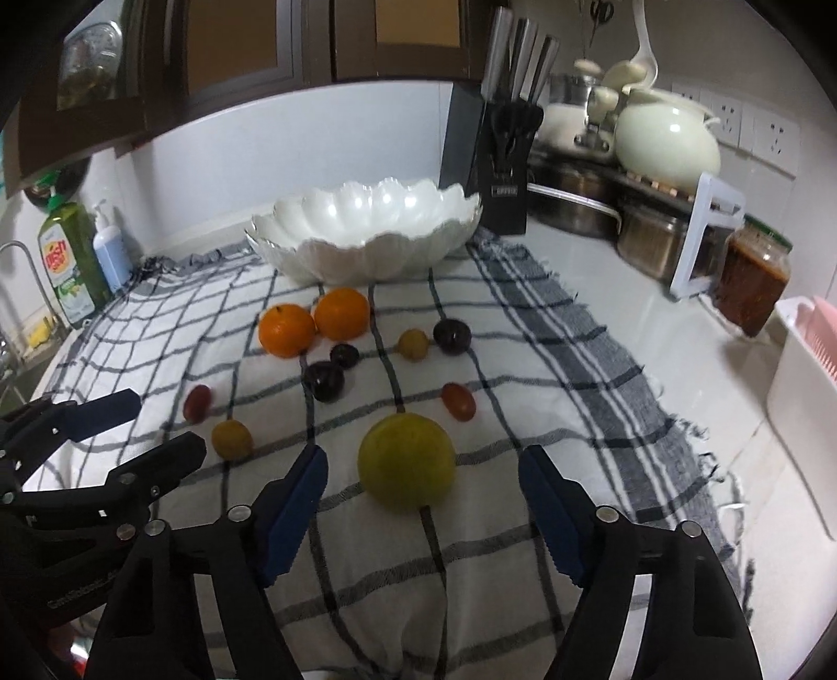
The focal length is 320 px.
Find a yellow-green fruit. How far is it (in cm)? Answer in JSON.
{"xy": [405, 456], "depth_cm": 13.8}
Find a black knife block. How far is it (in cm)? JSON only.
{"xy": [472, 159], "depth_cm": 36.7}
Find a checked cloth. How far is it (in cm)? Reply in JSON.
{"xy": [454, 589], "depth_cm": 12.0}
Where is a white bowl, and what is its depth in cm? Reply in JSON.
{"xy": [353, 235], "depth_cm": 43.4}
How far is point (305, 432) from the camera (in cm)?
19.3
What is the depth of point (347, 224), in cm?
45.1
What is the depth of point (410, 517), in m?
0.15
